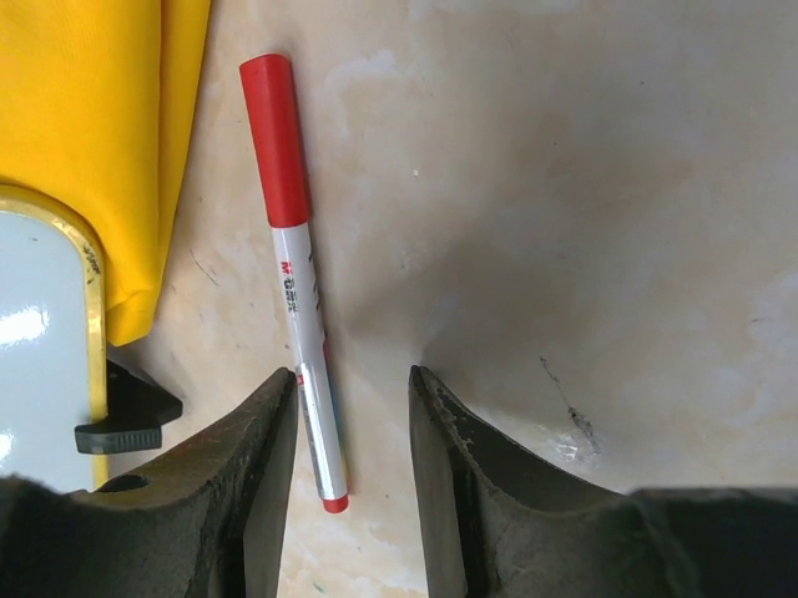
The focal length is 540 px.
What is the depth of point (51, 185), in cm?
14.6
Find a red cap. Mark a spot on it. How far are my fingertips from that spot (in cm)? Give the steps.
Where the fingertips would meet: at (354, 377), depth ≈ 14.9 cm
Red cap: at (268, 69), depth ≈ 12.8 cm
Ahead = object depth − fingertip depth = 12.8 − 14.9 = -2.1 cm
Right of the fingertips ≈ -2.0 cm
Down from the fingertips ≈ -7.6 cm
Distance = √(ahead² + right² + down²) = √((-2.1)² + (-2.0)² + (-7.6)²) = 8.1 cm
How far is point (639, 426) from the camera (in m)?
0.121
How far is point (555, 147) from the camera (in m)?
0.108
